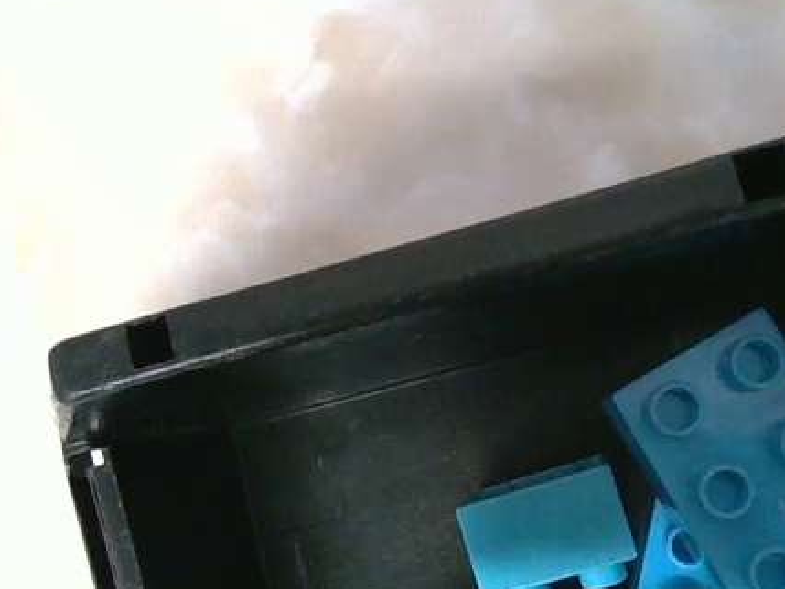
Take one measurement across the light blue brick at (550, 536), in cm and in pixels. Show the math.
Actual span: about 3.1 cm
Endpoints: (471, 560), (622, 515)
Span in pixels = sqrt((622 - 471)^2 + (560 - 515)^2) = 158 px
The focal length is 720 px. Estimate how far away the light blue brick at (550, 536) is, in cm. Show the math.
Distance from the camera = focal length * actual span / span in pixels = 720 * 3.1 / 158 = 14.1 cm
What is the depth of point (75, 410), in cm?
11.2
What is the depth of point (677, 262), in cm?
10.9
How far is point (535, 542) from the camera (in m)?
0.14
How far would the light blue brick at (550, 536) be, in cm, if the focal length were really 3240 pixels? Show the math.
Distance from the camera = focal length * actual span / span in pixels = 3240 * 3.1 / 158 = 63.6 cm
